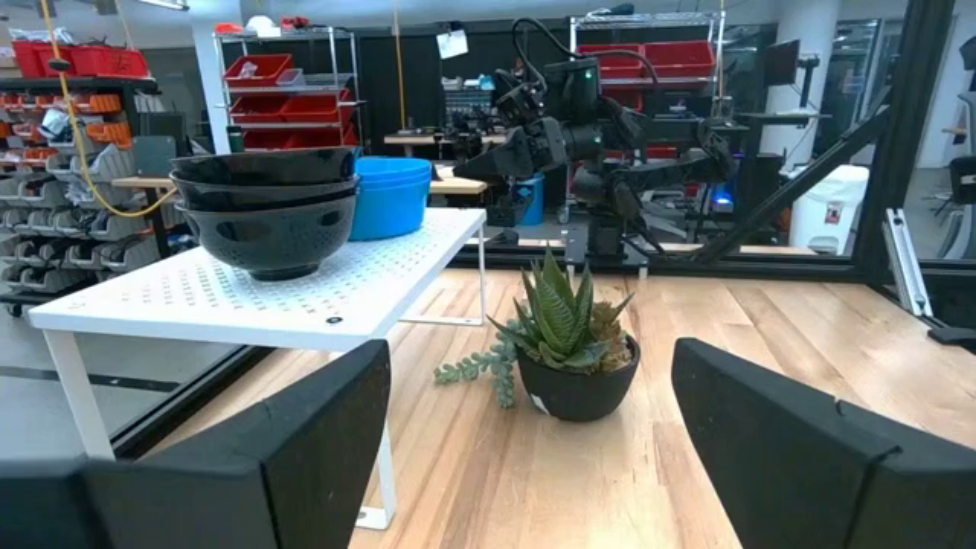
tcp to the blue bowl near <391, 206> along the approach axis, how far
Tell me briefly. Looks like 0.343 meters.
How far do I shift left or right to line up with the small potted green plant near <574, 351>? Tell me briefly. 0.052 meters right, approximately.
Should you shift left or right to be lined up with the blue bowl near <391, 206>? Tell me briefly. Easy: left.
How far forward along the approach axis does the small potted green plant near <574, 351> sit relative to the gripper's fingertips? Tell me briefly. Something like 0.241 meters.
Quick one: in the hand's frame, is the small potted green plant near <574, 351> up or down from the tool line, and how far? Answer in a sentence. Move the gripper 0.126 meters down.
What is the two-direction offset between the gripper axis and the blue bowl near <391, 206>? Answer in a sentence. Shift 0.102 meters left and 0.034 meters down.
